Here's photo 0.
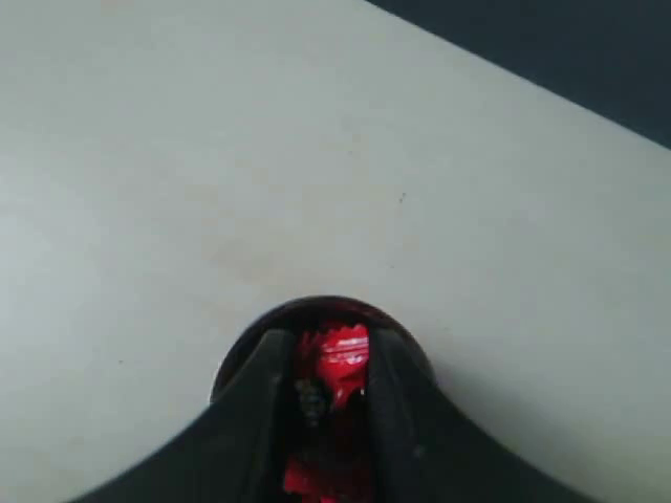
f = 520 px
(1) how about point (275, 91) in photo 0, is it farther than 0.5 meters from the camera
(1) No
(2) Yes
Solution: 1
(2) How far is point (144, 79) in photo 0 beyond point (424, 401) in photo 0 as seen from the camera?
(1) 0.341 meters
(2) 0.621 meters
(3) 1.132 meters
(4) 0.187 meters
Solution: 4
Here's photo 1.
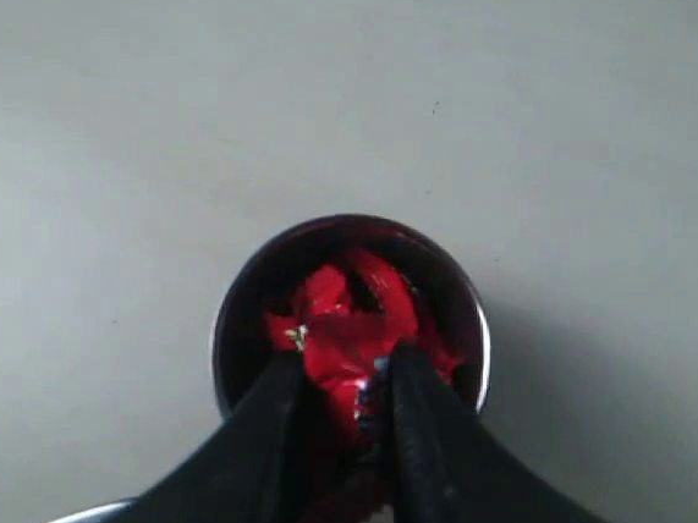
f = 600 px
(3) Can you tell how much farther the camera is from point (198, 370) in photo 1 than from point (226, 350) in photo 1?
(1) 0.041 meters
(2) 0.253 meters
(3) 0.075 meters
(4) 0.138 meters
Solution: 3
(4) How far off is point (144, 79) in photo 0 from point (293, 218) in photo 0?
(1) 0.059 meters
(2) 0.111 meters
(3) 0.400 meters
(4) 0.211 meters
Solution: 2
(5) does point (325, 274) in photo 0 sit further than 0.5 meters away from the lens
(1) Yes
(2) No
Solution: 2
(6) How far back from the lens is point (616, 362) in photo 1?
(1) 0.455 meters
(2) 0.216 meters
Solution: 2
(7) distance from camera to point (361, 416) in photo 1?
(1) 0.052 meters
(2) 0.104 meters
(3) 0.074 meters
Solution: 2
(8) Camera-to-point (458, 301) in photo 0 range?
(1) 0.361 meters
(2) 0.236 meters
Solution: 2
